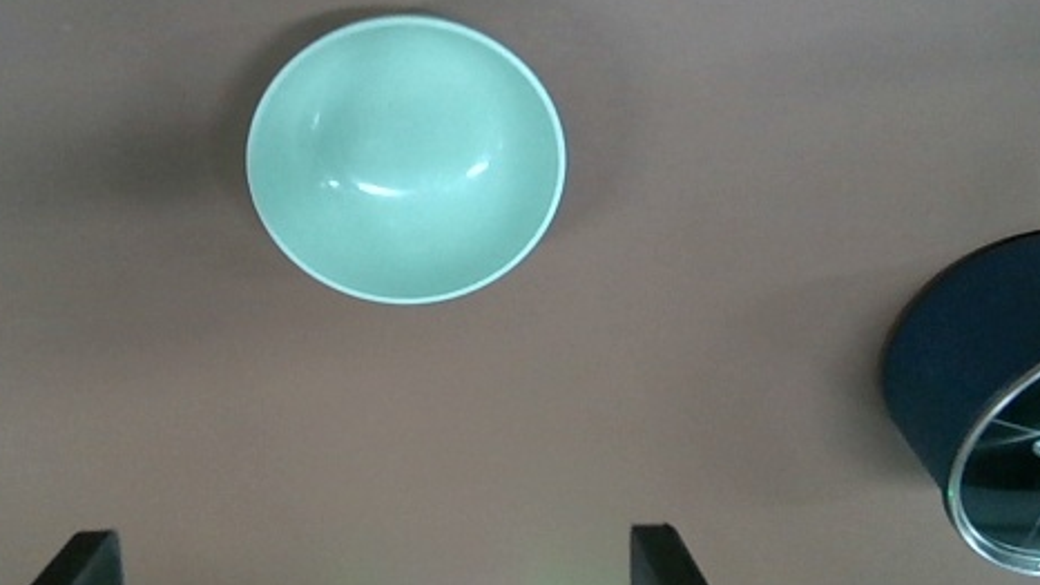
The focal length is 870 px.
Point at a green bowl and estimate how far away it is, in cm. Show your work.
Position in the image: (402, 141)
Opposite edges: (248, 159), (565, 159)
Apparent size = 565 − 248 = 317 px
Physical size ≈ 14.0 cm
Depth = focal length × physical size ÷ apparent size = 870 × 14.0 ÷ 317 = 38.4 cm
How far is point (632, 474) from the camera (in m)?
0.531
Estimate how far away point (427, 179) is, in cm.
41.6
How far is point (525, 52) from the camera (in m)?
0.397
